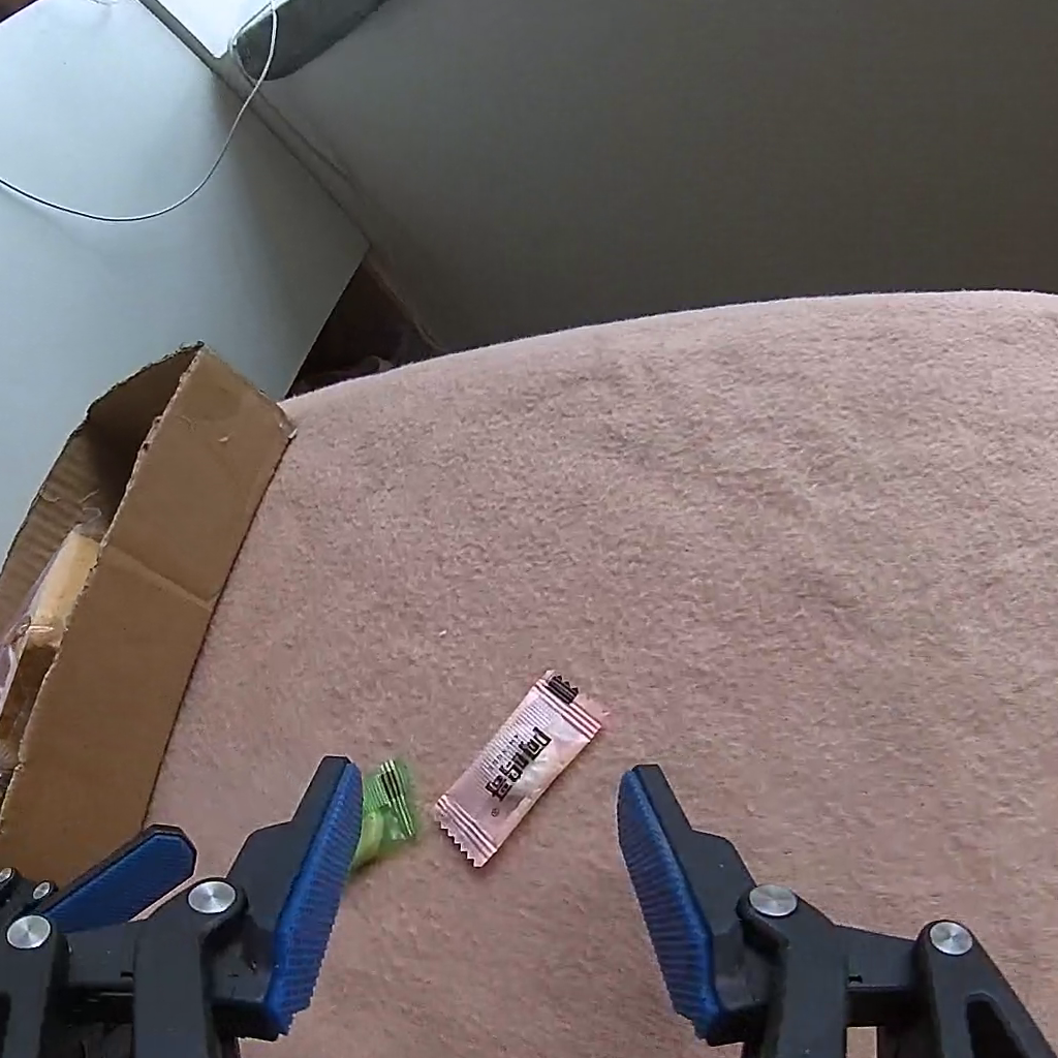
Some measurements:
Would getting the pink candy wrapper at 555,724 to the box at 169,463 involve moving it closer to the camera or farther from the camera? farther
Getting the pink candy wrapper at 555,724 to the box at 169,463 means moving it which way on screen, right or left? left
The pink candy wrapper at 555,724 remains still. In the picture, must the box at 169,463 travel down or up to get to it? down
